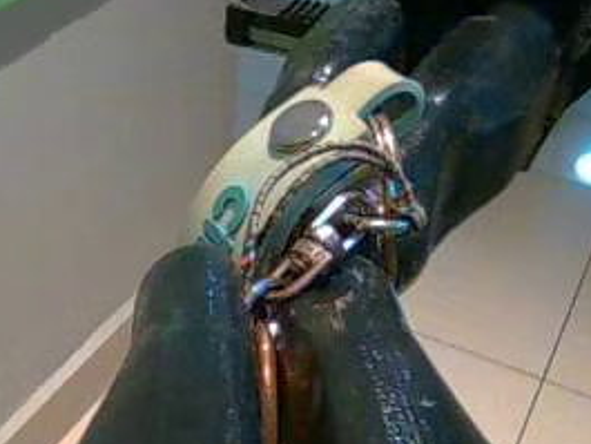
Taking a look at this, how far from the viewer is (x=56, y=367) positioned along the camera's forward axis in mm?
1108

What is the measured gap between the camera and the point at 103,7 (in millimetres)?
960

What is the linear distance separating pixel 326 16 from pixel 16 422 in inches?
38.36

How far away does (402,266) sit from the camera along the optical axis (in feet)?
0.359

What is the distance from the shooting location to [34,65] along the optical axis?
88.6cm

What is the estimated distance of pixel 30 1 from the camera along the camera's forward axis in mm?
849

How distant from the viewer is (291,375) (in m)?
0.086

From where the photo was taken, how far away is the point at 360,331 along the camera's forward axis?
8.2 centimetres

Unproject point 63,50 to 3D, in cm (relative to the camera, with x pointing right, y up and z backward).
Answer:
(-24.1, 17.8, -92.0)

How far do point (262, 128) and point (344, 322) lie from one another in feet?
0.152

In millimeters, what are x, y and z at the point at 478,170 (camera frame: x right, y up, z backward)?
(27, 8, -141)

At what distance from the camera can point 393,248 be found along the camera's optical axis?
0.104m

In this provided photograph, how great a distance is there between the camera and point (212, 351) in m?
0.077

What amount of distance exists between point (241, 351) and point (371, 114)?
1.59 inches

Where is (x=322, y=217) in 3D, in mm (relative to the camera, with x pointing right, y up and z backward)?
(3, 0, -99)
